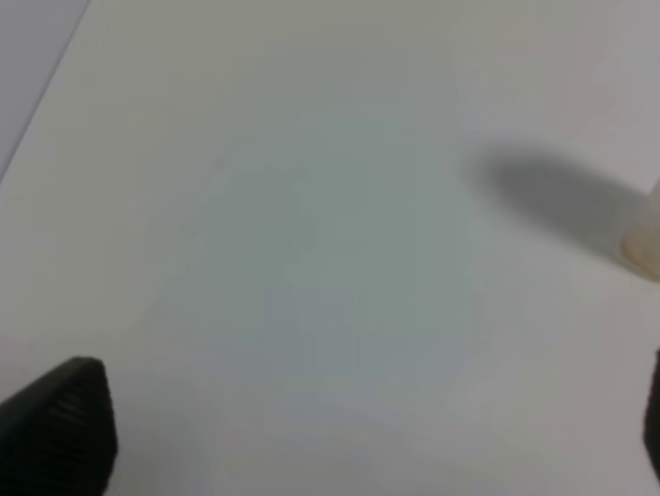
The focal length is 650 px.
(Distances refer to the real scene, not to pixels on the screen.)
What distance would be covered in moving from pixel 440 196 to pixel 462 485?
0.657 ft

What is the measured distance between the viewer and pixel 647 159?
47.6 centimetres

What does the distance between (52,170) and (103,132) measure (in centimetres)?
4.9

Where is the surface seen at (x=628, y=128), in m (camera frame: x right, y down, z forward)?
(0.225, -0.090, 0.496)

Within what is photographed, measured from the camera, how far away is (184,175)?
1.563 ft

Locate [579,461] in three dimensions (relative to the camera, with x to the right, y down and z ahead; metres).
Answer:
(0.128, 0.109, 0.338)

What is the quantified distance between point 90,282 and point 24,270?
0.153ft

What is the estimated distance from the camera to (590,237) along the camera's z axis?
43.2 centimetres

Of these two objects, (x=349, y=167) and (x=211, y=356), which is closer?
(x=211, y=356)

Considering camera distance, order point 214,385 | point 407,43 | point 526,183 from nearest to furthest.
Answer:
point 214,385 < point 526,183 < point 407,43

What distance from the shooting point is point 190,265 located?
0.426 m

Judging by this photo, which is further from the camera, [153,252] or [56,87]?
[56,87]

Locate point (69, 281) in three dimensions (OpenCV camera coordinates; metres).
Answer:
(-0.166, 0.021, 0.421)

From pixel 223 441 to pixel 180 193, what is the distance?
0.624ft

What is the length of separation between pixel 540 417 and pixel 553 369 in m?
0.032

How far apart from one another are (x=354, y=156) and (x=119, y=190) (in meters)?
0.171

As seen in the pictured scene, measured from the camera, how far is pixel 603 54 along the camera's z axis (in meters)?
0.553

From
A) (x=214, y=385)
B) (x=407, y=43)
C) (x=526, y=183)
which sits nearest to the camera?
(x=214, y=385)

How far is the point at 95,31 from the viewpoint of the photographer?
58.6cm

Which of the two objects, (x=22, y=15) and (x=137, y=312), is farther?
(x=22, y=15)

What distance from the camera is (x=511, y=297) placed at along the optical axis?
40.3 cm

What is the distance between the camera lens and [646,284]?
40.6 cm

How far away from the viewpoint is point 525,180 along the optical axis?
0.465m
